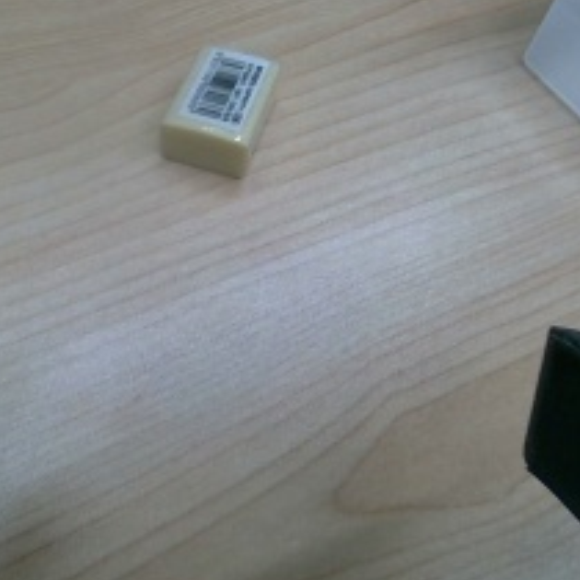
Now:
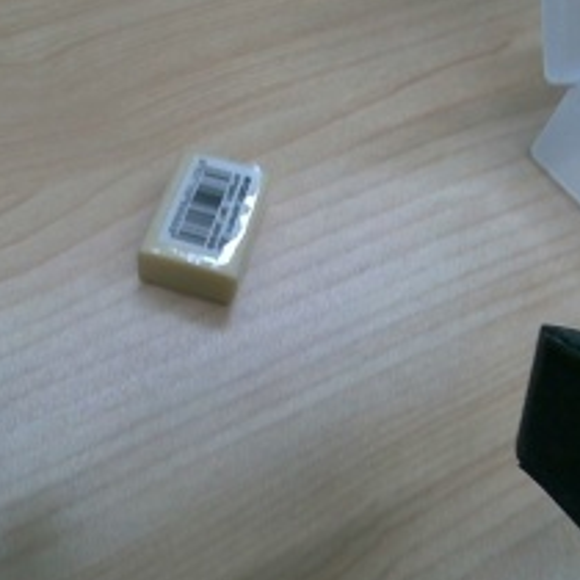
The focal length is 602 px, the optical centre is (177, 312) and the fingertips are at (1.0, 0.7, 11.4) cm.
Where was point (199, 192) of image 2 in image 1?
[216, 77]
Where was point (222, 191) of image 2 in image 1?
[236, 77]
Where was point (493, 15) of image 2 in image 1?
out of view
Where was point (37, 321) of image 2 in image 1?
[69, 188]
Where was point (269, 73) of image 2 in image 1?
out of view
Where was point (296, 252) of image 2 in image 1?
[304, 137]
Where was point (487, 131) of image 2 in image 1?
[485, 42]
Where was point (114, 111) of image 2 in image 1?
[140, 20]
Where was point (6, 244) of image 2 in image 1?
[43, 126]
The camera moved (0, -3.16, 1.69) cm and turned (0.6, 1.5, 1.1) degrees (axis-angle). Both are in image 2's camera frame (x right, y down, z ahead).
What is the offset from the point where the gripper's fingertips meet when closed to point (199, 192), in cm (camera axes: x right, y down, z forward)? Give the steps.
In image 1: (216, 77)
Lens distortion: small
Without the rotation = (216, 77) rotated by (-0.6, -1.5, -1.1) degrees = (196, 84)
Disparity in y = 84 - 192 = -108 px
Pixels from centre = 84 - 312 = -228 px
Depth = (focal length * move down - pixels from centre * move ahead) / disparity = (602 * (-3.16) - (-228) * 1.69) / (-108) = (-1902.32 - (-385.32)) / (-108) = -1517 / (-108) = 14.0 cm
Right of the camera = (x - centre x) * depth / focal length = (199 - 177) * 14.0 / 602 = 0.5 cm
Down from the camera = (y - centre y) * depth / focal length = (192 - 312) * 14.0 / 602 = -2.8 cm
Offset = (right, down, depth) - fingertips = (0.5, -2.8, 14.0) - (1.0, 0.7, 11.4) = (-0.5, -3.5, 2.6) cm
Is that point where the fingertips would close? no
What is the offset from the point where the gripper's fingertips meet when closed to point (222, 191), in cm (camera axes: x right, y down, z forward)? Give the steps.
In image 1: (236, 77)
Lens distortion: small
Without the rotation = (236, 77) rotated by (-0.6, -1.5, -1.1) degrees = (215, 84)
Disparity in y = 84 - 191 = -107 px
Pixels from centre = 84 - 312 = -228 px
Depth = (focal length * move down - pixels from centre * move ahead) / disparity = (602 * (-3.16) - (-228) * 1.69) / (-107) = (-1902.32 - (-385.32)) / (-107) = -1517 / (-107) = 14.2 cm
Right of the camera = (x - centre x) * depth / focal length = (222 - 177) * 14.2 / 602 = 1.1 cm
Down from the camera = (y - centre y) * depth / focal length = (191 - 312) * 14.2 / 602 = -2.9 cm
Offset = (right, down, depth) - fingertips = (1.1, -2.9, 14.2) - (1.0, 0.7, 11.4) = (0.1, -3.6, 2.8) cm
Is that point where the fingertips would close? no
